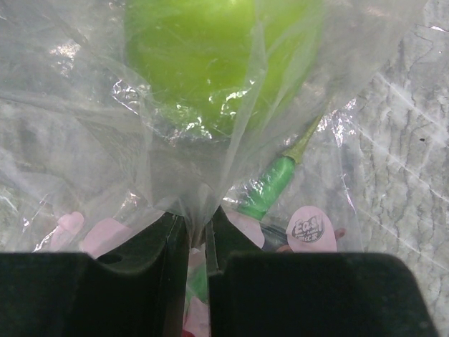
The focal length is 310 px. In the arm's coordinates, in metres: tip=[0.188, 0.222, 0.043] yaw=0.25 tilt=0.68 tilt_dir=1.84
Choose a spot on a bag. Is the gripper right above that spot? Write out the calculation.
Bag: at (43, 100)
Going straight down, the gripper lands at: (200, 183)
Error right in the image ~ -0.090 m
Error up in the image ~ 0.049 m
Image right, in the arm's axes = (cos(yaw), sin(yaw)) = (cos(0.25), sin(0.25)) = (0.969, 0.247)
Image up, in the arm's axes = (-sin(yaw), cos(yaw)) = (-0.247, 0.969)
Move = error right * image right + error up * image up = -0.090 * (0.969, 0.247) + 0.049 * (-0.247, 0.969) = (-0.099, 0.025) m
Goal = tip + move = (0.188, 0.222) + (-0.099, 0.025) = (0.089, 0.247) m
Distance to move = sqrt((-0.099)**2 + 0.025**2) = 0.102 m
Lined up (within 0.02 m)? 0.102 >= 0.02, so no
